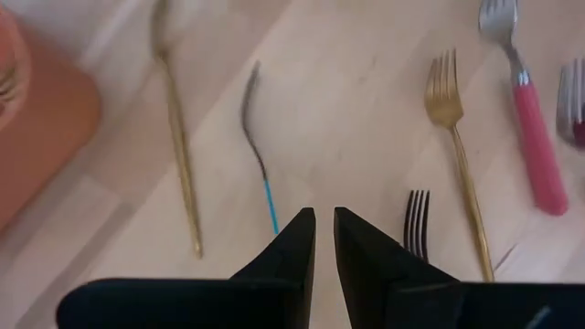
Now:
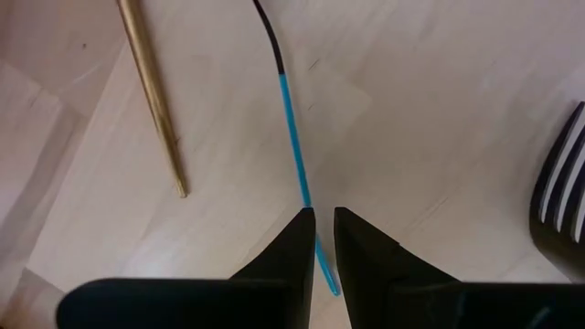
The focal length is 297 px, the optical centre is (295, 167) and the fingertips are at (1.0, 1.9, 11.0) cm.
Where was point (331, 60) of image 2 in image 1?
[293, 172]
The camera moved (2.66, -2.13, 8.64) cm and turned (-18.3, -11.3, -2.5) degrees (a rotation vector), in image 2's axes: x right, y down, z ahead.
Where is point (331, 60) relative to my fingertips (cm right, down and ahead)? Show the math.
Match in image 1: (293, 172)
Lens distortion: small
With the camera's turn undone = (293, 172) rotated by (18.3, 11.3, 2.5) degrees = (356, 74)
Disparity in x = 356 − 331 = 25 px
Pixels from centre = 356 − 295 = 61 px
Depth = (focal length × move right − pixels from centre × move ahead) / disparity = (297 × 2.66 − 61 × 8.64) / 25 = (790.02 − 527.04) / 25 = 262.98 / 25 = 10.5 cm
Right of the camera = (x − centre x) × depth / focal length = (331 − 295) × 10.5 / 297 = 1.3 cm
Down from the camera = (y − centre y) × depth / focal length = (60 − 167) × 10.5 / 297 = -3.8 cm
Offset = (right, down, depth) − fingertips = (1.3, -3.8, 10.5) − (1.0, 1.9, 11.0) = (0.3, -5.7, -0.5) cm
Between the fingers? no
